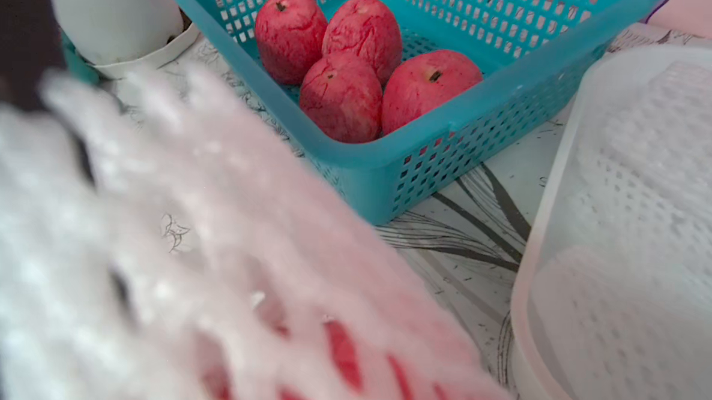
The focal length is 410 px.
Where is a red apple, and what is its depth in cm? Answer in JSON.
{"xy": [441, 73], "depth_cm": 26.9}
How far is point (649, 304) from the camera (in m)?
0.173
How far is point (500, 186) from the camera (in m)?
0.293
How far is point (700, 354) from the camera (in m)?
0.160
